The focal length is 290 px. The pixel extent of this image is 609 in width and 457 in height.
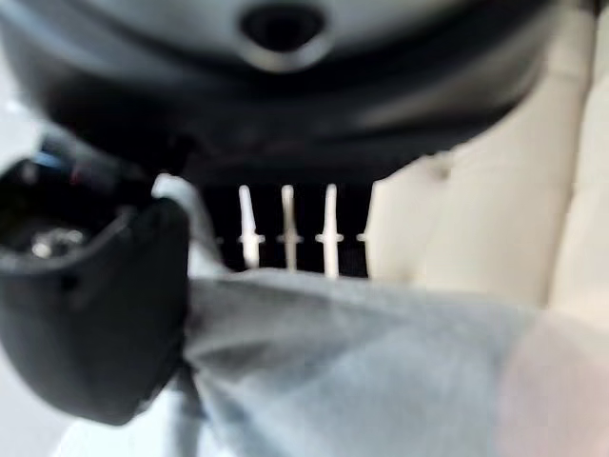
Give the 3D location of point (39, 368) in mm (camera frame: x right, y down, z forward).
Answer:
(-63, 31, 67)

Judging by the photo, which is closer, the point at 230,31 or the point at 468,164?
the point at 230,31

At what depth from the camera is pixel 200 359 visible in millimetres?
103

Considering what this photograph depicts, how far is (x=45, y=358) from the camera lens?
6.5cm

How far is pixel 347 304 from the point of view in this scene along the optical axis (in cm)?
11.5

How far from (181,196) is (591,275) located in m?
0.461

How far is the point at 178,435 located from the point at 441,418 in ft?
0.336

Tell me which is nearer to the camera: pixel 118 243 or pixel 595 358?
pixel 118 243

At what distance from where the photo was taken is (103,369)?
2.89 inches

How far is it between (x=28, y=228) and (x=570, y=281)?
0.498 m

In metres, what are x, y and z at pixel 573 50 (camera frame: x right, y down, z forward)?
(0.405, -0.282, 0.417)

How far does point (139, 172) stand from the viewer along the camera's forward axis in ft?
0.215

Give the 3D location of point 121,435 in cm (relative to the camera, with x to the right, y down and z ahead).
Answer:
(-7.5, 8.1, 11.7)

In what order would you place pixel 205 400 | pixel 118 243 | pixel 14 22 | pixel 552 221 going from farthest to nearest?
pixel 552 221, pixel 205 400, pixel 118 243, pixel 14 22

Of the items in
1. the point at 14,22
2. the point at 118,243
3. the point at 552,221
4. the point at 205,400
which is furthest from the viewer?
the point at 552,221

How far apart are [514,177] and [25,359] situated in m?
0.511

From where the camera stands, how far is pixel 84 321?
0.063 meters

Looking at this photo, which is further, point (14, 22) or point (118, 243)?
point (118, 243)

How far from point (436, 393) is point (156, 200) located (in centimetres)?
11.3

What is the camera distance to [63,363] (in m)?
0.067

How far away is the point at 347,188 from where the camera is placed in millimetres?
114

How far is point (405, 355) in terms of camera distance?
10.8 centimetres
